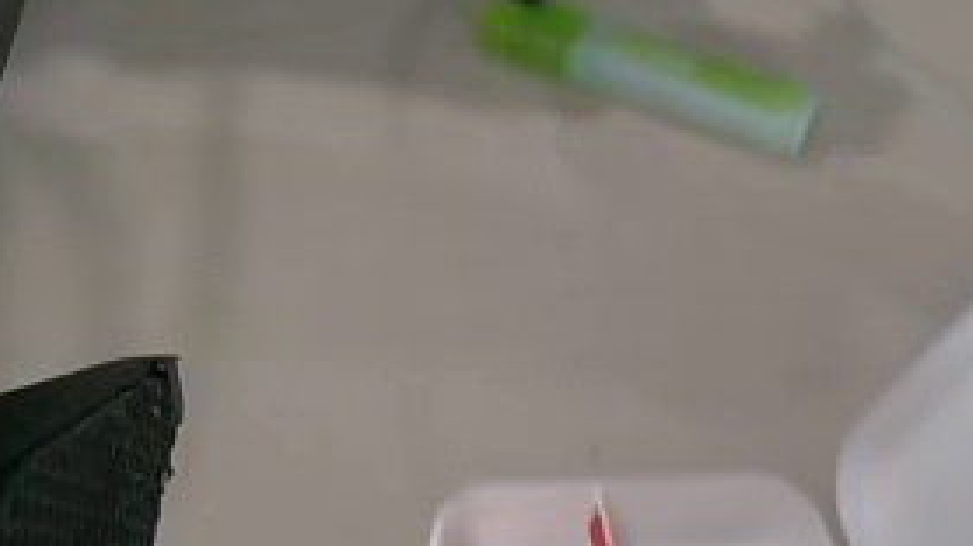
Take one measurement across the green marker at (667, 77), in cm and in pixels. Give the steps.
Actual size ≈ 10.5 cm
Endpoints: (485, 16), (810, 126)
Apparent size = sqrt((810 - 485)^2 + (126 - 16)^2) = 343 px
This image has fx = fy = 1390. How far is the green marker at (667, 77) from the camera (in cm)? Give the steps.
Depth = focal length * actual size / apparent size = 1390 * 10.5 / 343 = 42.6 cm
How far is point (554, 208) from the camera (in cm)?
38.5
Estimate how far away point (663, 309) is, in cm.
36.0
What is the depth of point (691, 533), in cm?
30.6
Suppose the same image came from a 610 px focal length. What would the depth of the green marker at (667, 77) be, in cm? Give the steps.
Depth = focal length * actual size / apparent size = 610 * 10.5 / 343 = 18.7 cm
